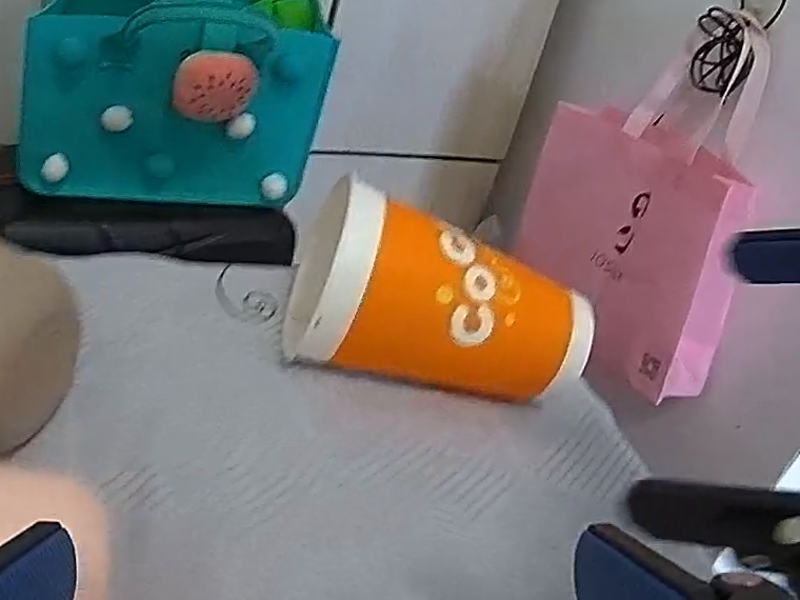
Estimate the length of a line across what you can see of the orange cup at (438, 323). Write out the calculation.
Physical span ≈ 7.1 cm
Edges: (418, 384), (468, 236)
Apparent span = √((468 − 418)² + (384 − 236)²) = 156 px
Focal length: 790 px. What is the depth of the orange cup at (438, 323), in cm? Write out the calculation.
Distance from the camera = focal length × physical span / apparent span = 790 × 7.1 / 156 = 36.0 cm
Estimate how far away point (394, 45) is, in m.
0.96
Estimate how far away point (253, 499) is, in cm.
29.4
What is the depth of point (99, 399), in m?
0.31
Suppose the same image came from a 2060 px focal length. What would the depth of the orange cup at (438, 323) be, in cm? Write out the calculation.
Distance from the camera = focal length × physical span / apparent span = 2060 × 7.1 / 156 = 93.8 cm
